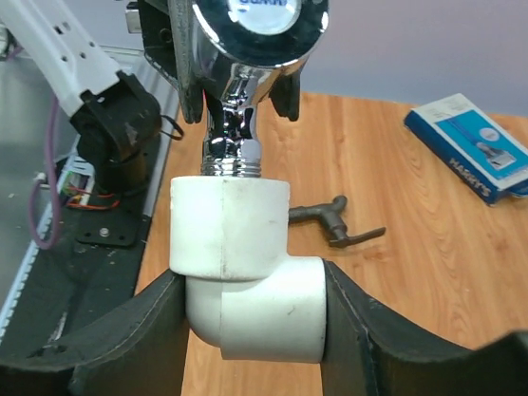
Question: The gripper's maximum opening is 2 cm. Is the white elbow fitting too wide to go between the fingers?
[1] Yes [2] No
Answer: 1

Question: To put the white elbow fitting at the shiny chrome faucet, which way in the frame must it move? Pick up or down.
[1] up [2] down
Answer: 1

